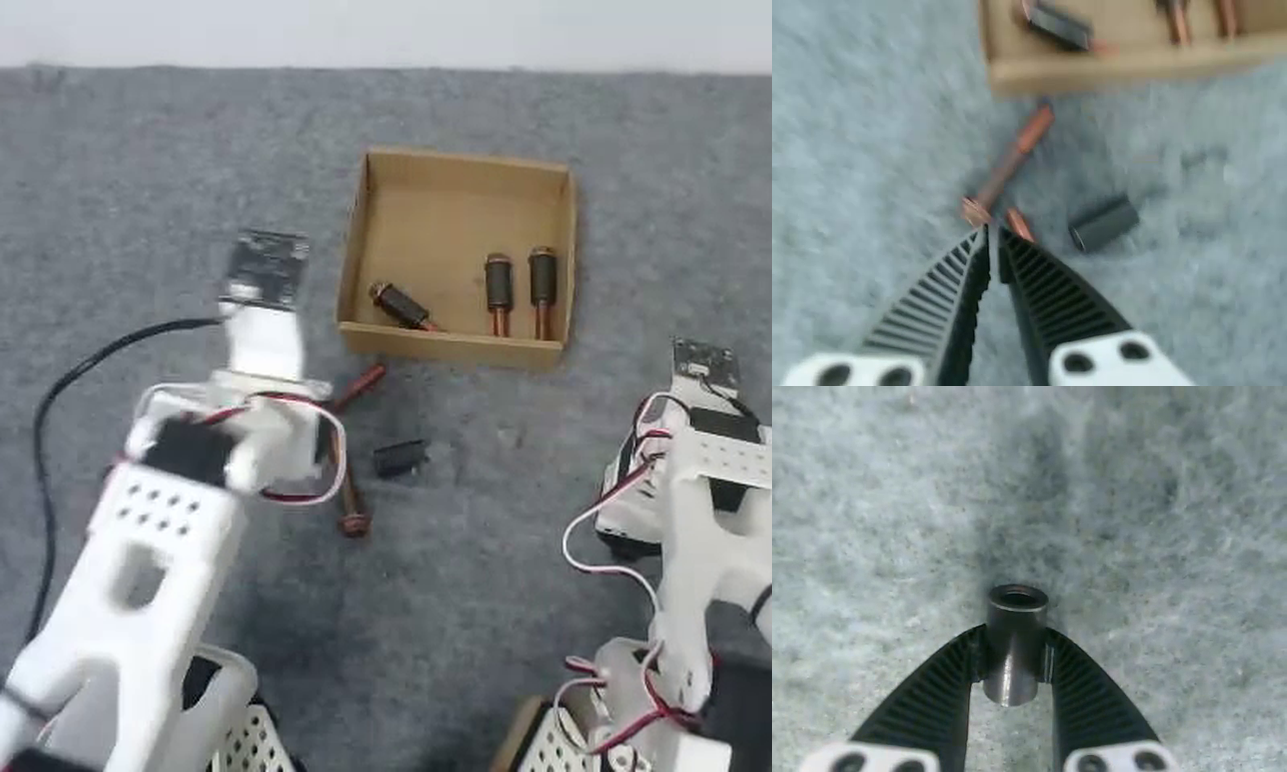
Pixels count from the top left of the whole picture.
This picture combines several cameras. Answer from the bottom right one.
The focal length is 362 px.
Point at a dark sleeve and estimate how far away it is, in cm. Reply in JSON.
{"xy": [1016, 615], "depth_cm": 10.5}
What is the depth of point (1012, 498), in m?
0.109
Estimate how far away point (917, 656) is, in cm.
13.6
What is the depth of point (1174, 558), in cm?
11.5
